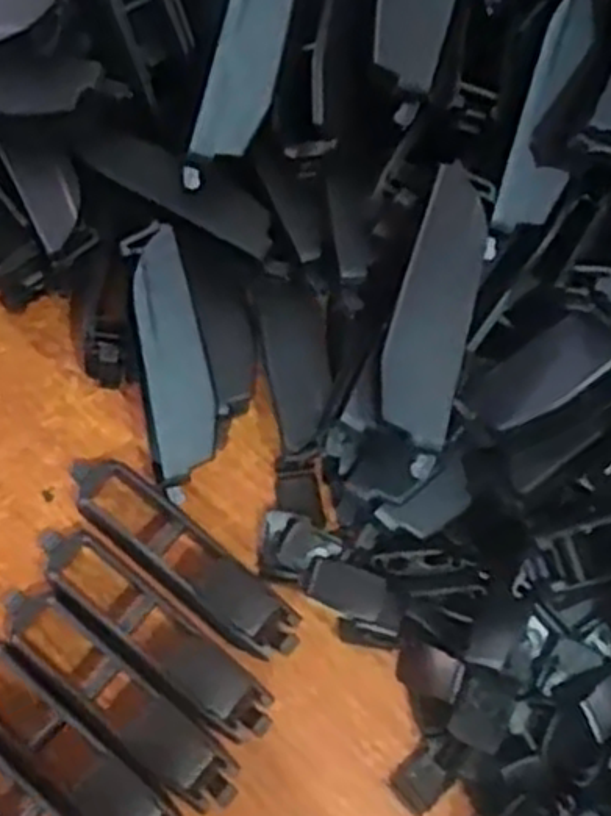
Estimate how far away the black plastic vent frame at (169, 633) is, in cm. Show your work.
Edge pixels: (41, 534), (267, 728)
Real span ≈ 7.9 cm
Apparent span = sqrt((267 - 41)^2 + (728 - 534)^2) = 298 px
Focal length ≈ 990 px
Distance from the camera = focal length * real span / apparent span = 990 * 7.9 / 298 = 26.2 cm
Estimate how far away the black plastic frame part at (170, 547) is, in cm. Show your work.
Edge pixels: (73, 462), (291, 650)
Real span ≈ 7.8 cm
Apparent span = sqrt((291 - 73)^2 + (650 - 462)^2) = 288 px
Distance from the camera = focal length * real span / apparent span = 990 * 7.8 / 288 = 26.8 cm
